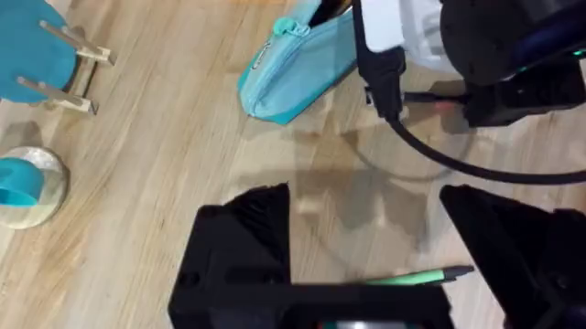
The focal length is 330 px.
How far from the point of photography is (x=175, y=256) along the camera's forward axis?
38.6 centimetres

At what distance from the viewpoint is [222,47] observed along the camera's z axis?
0.416 m

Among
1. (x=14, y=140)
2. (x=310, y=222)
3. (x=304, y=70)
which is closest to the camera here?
(x=304, y=70)

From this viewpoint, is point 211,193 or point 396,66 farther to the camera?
point 211,193

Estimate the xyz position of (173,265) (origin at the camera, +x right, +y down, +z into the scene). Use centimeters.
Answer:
(-13.5, 11.3, 38.5)

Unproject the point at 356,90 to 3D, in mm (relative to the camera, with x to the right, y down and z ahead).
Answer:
(79, -93, 398)

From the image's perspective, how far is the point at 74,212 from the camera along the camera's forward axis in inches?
15.78

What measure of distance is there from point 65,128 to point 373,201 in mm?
387

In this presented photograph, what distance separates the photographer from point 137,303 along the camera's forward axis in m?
0.381

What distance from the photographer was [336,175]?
38.6 cm

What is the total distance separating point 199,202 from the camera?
0.393 m

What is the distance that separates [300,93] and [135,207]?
23.7 cm

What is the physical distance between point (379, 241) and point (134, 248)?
0.929ft

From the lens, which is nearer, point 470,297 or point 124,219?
point 470,297

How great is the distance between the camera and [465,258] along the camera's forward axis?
0.364 meters

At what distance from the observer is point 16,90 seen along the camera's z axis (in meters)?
0.361

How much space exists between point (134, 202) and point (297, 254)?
8.00 inches

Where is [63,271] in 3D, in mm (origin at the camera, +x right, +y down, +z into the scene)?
(-267, 123, 392)

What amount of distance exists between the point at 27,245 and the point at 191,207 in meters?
0.205

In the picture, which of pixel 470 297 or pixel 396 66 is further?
pixel 470 297

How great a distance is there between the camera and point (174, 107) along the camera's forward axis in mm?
410

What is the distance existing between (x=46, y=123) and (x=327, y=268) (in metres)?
0.389

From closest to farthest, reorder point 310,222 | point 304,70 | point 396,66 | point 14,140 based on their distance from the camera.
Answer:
point 396,66 < point 304,70 < point 310,222 < point 14,140
